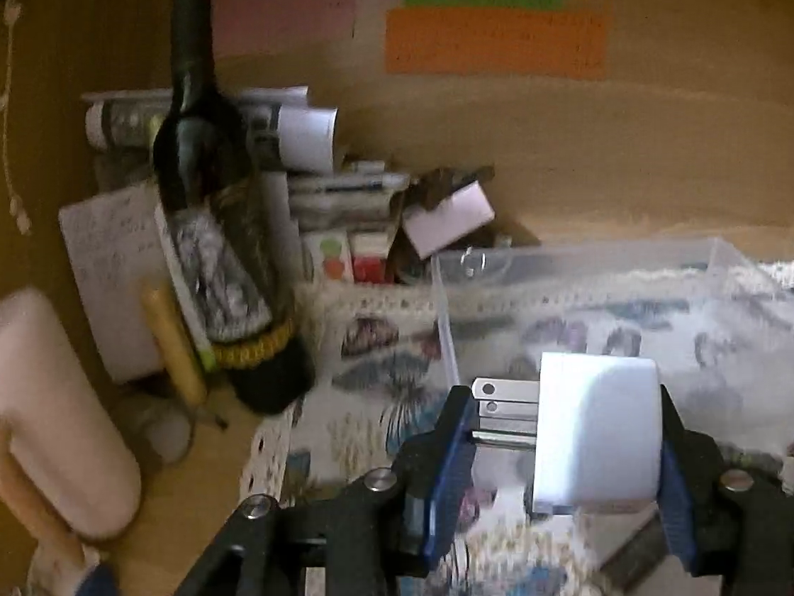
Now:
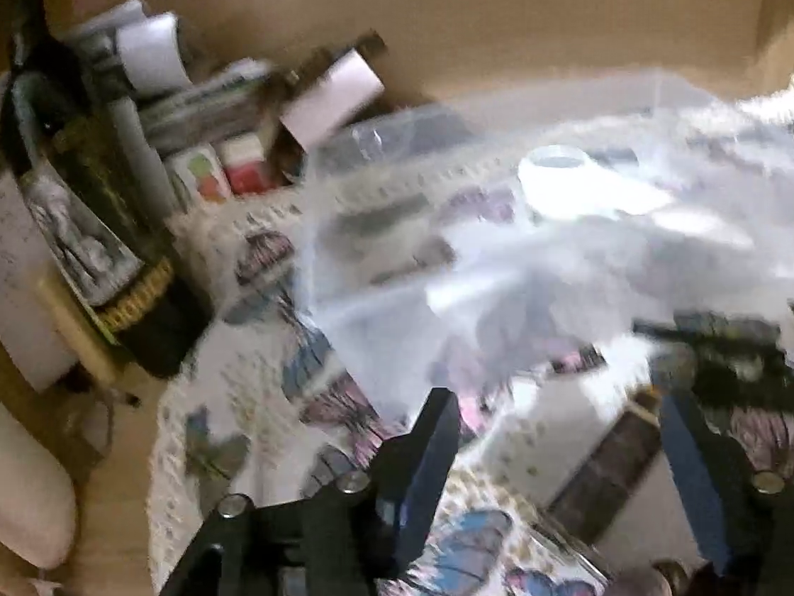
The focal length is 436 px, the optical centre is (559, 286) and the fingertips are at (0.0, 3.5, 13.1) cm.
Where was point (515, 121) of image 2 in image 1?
[594, 265]
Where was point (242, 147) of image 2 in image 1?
[371, 242]
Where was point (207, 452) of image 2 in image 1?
[305, 486]
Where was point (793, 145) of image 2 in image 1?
out of view
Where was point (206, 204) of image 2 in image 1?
[329, 281]
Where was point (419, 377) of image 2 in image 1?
[503, 463]
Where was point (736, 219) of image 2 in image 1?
[763, 371]
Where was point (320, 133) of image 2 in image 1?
[434, 245]
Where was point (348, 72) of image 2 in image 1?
[466, 197]
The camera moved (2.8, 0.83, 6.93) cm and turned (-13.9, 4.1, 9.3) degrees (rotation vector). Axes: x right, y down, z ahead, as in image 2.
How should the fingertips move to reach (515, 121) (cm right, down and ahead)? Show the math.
Match in image 1: (594, 265)
Lens distortion: too large to triangulate
Depth by eye ≈ 29.3 cm
Right of the camera ≈ -3.2 cm
Down from the camera ≈ -11.7 cm
Offset = (right, down, depth) - fingertips = (-3.2, -11.7, 29.3) - (0.0, 3.5, 13.1) = (-3.2, -15.2, 16.2) cm
Between the fingers? no
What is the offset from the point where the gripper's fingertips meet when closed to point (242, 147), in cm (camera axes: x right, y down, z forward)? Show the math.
Match in image 1: (371, 242)
Lens distortion: too large to triangulate
Depth by eye ≈ 21.0 cm
Right of the camera ≈ -19.9 cm
Down from the camera ≈ -8.7 cm
Offset = (right, down, depth) - fingertips = (-19.9, -8.7, 21.0) - (0.0, 3.5, 13.1) = (-19.9, -12.2, 7.9) cm
Between the fingers? no
